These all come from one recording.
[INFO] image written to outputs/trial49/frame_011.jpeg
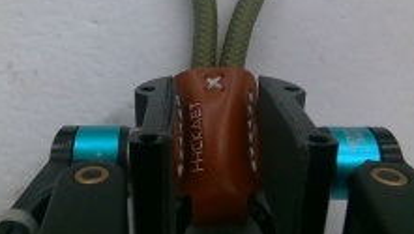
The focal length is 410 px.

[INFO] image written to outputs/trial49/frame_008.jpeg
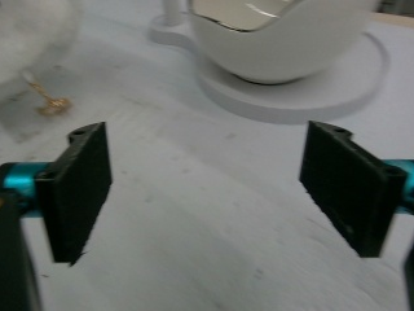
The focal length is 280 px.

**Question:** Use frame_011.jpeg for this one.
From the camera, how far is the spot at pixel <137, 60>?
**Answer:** About 0.120 m

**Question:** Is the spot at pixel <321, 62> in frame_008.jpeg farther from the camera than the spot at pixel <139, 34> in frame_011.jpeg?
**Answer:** Yep

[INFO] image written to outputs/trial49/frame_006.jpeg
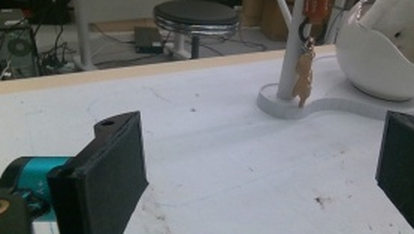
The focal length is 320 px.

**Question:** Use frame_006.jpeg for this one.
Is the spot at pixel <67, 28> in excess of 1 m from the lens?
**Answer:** Yep

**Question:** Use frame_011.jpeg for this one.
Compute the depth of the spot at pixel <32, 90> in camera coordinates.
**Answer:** About 0.115 m

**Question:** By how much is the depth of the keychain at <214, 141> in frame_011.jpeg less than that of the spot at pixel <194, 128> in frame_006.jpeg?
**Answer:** 0.212 m

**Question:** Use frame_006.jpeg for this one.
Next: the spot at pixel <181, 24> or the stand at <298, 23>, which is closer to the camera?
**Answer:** The stand at <298, 23>

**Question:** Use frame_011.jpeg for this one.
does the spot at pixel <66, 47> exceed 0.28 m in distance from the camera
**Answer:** Nope

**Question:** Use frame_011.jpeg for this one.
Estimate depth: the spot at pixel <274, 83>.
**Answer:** About 0.095 m

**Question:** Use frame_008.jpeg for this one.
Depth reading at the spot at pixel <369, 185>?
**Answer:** About 0.082 m

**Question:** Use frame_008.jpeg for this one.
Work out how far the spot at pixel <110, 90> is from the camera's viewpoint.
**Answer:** About 0.266 m

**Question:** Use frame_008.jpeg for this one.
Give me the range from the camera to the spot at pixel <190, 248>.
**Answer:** About 0.158 m

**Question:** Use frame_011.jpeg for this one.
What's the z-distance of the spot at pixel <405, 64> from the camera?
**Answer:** About 0.124 m

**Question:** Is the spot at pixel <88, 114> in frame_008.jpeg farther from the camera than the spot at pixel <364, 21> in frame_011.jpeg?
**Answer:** Yep

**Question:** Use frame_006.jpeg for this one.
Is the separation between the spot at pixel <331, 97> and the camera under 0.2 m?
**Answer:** Nope

